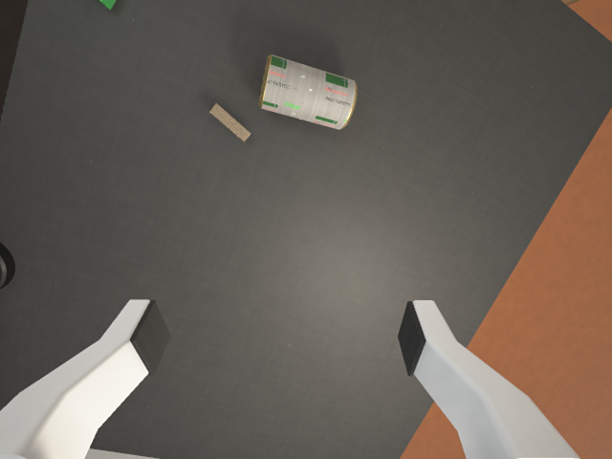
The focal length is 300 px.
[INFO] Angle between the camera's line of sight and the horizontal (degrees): 71 deg
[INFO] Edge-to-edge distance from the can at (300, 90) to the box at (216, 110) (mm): 35 mm
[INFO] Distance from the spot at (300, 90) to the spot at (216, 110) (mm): 119 mm
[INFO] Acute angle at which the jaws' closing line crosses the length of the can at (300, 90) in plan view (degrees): 14 deg
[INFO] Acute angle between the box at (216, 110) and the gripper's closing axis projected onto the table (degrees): 42 deg
